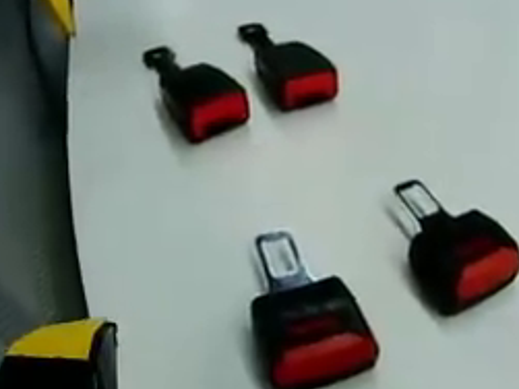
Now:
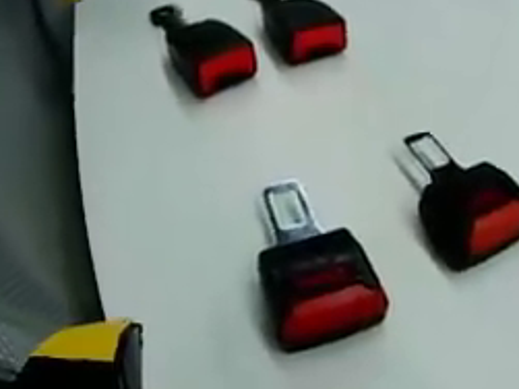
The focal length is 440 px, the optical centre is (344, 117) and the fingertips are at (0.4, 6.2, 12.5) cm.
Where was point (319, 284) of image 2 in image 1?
[310, 331]
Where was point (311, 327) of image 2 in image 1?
[303, 373]
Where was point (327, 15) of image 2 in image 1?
[319, 62]
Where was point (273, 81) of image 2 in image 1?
[266, 127]
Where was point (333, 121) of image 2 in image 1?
[325, 168]
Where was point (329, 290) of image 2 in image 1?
[321, 337]
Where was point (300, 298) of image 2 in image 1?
[292, 345]
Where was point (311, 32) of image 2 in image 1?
[302, 79]
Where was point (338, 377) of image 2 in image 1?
out of view
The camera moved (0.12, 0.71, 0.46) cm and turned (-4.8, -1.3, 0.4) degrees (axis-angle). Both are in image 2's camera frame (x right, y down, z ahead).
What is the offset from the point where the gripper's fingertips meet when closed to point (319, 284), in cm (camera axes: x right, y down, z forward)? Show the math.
Same point in image 1: (310, 331)
Lens distortion: too large to triangulate
Depth ≈ 17.9 cm
Right of the camera ≈ -1.1 cm
Down from the camera ≈ 7.2 cm
Offset = (right, down, depth) − fingertips = (-1.1, 7.2, 17.9) − (0.4, 6.2, 12.5) = (-1.5, 1.0, 5.4) cm
Would closing now pinch that exact spot? no
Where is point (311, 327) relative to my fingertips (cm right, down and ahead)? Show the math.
Same point in image 1: (303, 373)
Lens distortion: too large to triangulate
Depth ≈ 17.3 cm
Right of the camera ≈ -1.4 cm
Down from the camera ≈ 9.0 cm
Offset = (right, down, depth) − fingertips = (-1.4, 9.0, 17.3) − (0.4, 6.2, 12.5) = (-1.8, 2.8, 4.8) cm
Would closing now pinch that exact spot? no
